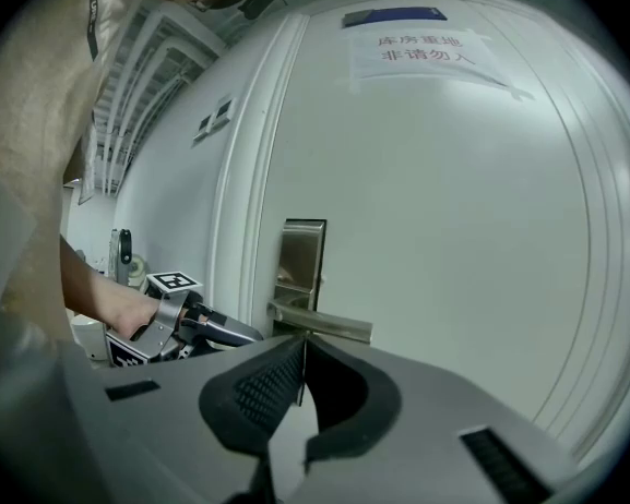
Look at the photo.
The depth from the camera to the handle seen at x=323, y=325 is 165 mm.
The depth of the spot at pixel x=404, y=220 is 197 mm.
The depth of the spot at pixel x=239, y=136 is 298 mm.
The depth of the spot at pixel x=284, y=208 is 270 mm.
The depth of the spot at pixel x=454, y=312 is 164 mm.
